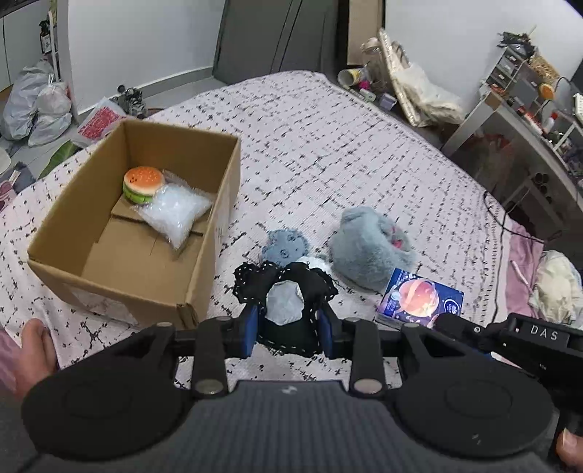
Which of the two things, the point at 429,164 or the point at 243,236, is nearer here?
the point at 243,236

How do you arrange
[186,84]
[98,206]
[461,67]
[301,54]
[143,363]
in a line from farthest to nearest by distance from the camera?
[186,84] > [301,54] > [461,67] > [98,206] > [143,363]

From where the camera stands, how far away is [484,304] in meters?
0.346

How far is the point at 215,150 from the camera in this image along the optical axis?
279mm

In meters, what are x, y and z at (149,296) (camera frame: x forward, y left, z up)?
(0.242, 0.139, -0.053)

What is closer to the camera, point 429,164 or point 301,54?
point 429,164

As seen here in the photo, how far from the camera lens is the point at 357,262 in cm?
27.1

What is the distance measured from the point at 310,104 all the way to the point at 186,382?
21.78 inches

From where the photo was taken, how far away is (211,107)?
44.0 cm

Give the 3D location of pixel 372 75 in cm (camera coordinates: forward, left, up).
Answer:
(76.7, -28.6, 57.4)

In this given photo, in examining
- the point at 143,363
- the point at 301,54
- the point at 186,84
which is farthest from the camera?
the point at 186,84

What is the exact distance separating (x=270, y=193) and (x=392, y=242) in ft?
0.562

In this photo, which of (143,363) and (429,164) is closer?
(143,363)

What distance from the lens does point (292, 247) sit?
29.8 centimetres

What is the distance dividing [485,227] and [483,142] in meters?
0.518

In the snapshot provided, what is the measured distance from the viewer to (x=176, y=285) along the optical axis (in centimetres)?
25.7

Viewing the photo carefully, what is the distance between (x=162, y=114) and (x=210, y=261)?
13.42 inches

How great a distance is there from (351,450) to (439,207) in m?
0.493

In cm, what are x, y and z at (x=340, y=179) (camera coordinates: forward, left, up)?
(41.0, -8.0, 10.0)

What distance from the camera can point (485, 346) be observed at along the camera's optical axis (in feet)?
0.456

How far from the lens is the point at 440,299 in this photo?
0.651ft

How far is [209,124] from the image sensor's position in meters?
0.421

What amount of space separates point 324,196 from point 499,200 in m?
0.852
